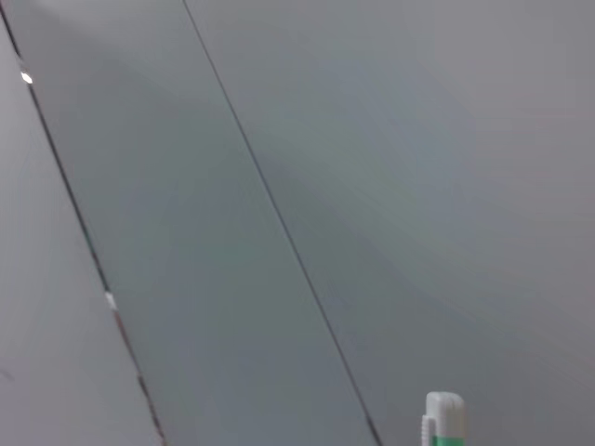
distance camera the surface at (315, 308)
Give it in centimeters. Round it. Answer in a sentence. The camera is 58cm from the surface at (315, 308).
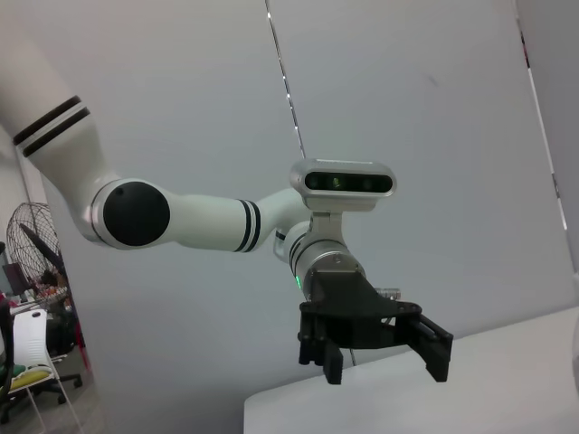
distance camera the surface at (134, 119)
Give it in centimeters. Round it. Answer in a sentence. The camera is 86cm from the surface at (134, 119).
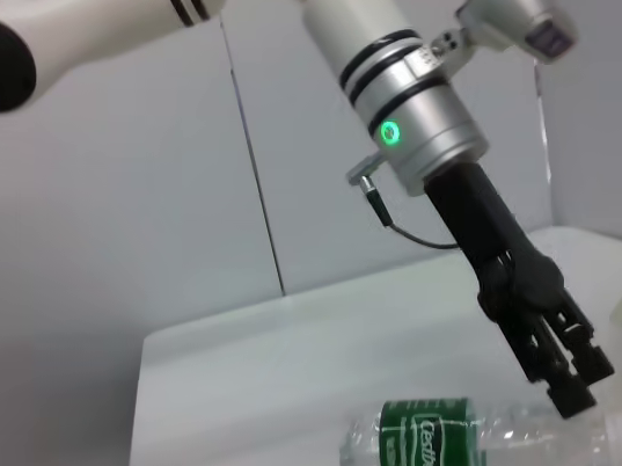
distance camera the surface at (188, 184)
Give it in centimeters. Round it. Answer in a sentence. The camera is 90cm from the surface at (188, 184).
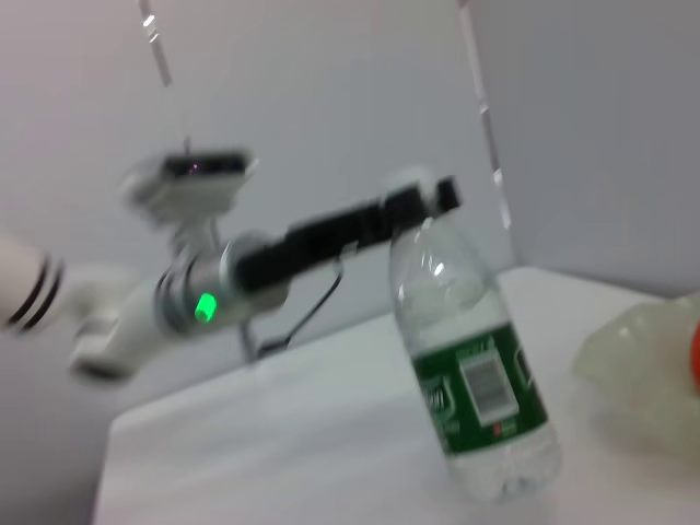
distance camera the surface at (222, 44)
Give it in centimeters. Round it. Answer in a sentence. The camera is 81cm from the surface at (222, 44).
